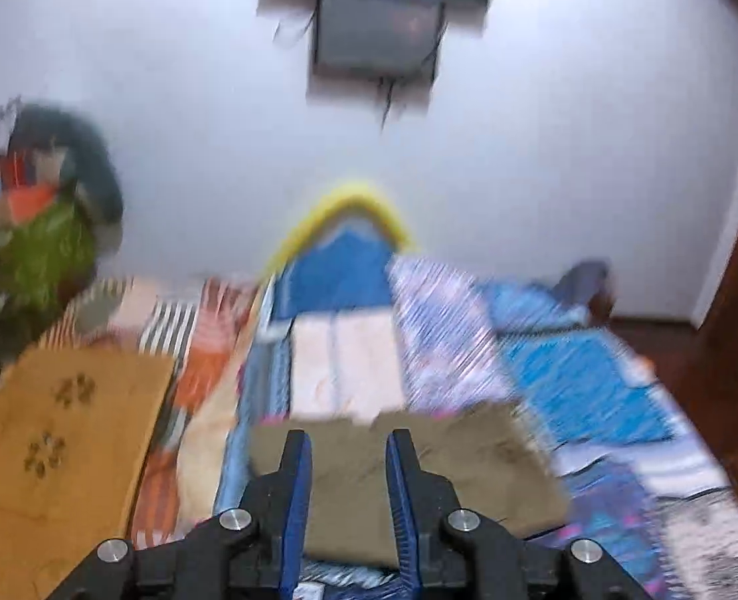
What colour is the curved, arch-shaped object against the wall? The arch-shaped object is yellow.
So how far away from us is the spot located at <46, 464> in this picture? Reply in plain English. 0.396 meters or so.
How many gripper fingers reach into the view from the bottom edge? There are two gripper fingers.
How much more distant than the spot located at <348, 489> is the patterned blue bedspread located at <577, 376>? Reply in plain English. The patterned blue bedspread located at <577, 376> sits 0.193 meters further back.
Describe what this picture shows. A two-fingered black gripper points over a bed with a colourful patchwork cover, an olive-brown cloth and a tan board, with a pale wall and a dark wall-mounted screen behind.
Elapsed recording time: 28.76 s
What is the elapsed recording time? 28.76 s
